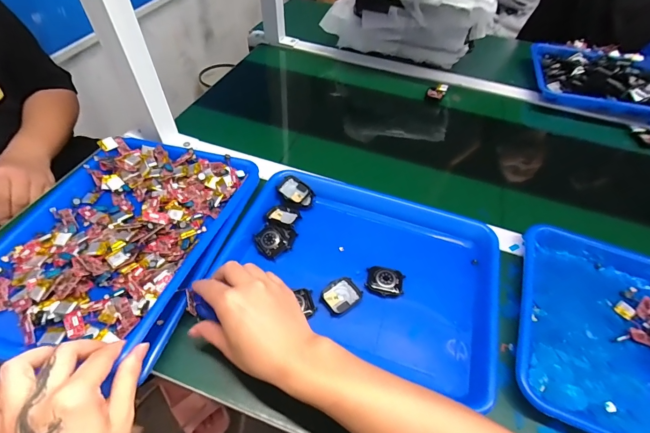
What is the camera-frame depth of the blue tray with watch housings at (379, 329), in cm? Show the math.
Edges: (211, 268), (496, 397)
Real size across the view ≈ 40.8 cm
Size in pixels = √((496 - 211)² + (397 - 268)²) = 313 px
Focal length ≈ 340 px
Distance from the camera = focal length × real size / size in pixels = 340 × 40.8 / 313 = 44.3 cm
